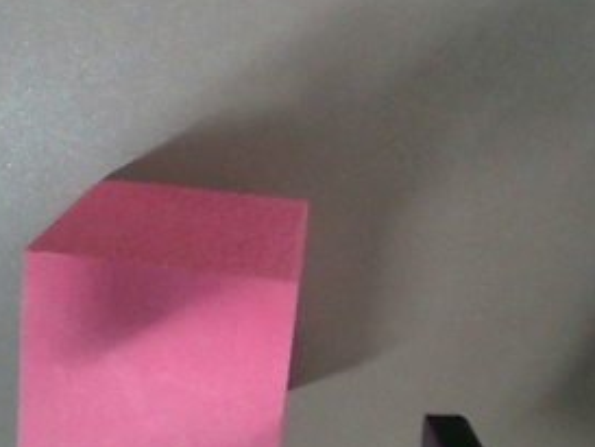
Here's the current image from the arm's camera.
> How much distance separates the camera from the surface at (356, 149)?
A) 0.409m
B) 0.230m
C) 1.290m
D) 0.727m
B
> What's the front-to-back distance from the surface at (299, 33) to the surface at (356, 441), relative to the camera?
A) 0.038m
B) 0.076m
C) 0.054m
A
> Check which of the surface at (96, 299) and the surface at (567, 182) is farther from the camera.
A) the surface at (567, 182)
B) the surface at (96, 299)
A
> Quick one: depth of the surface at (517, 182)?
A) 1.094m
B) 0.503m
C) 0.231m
C
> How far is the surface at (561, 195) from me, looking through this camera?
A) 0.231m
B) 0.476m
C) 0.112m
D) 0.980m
A
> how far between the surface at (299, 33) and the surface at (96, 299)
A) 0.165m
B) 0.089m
B
